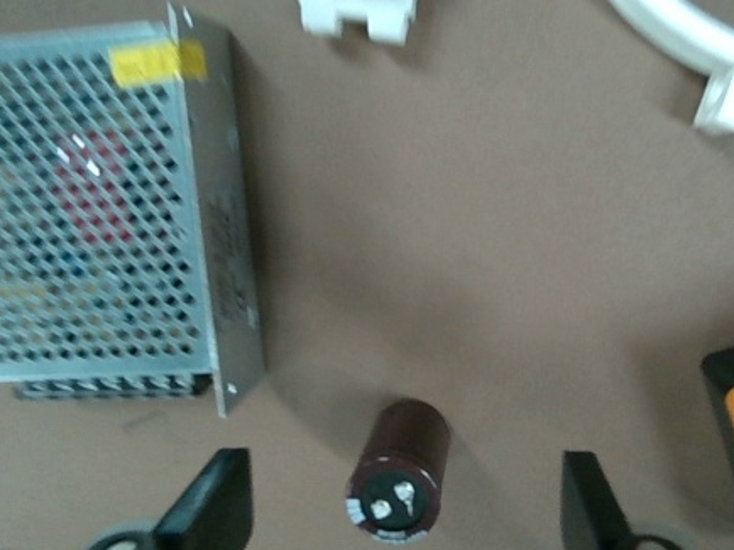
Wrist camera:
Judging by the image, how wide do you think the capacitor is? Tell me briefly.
Looks like 2.7 centimeters.

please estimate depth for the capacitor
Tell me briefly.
Somewhere near 19.6 centimeters.

